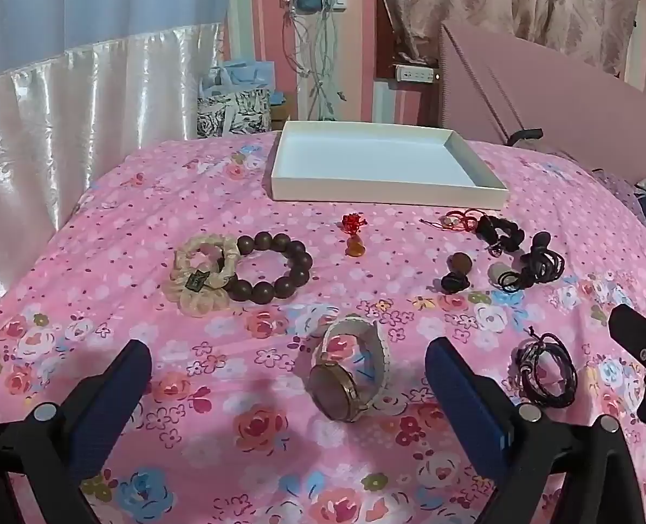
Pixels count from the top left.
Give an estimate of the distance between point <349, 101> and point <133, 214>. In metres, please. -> Estimated: 1.033 metres.
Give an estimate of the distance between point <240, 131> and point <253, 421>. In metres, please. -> Estimated: 0.781 metres.
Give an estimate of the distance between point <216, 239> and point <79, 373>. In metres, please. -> Estimated: 0.183 metres.
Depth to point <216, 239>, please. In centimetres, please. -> Approximately 31.8 centimetres.
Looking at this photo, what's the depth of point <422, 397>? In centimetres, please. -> It's roughly 22.8 centimetres from the lens.
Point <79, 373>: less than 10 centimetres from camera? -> no
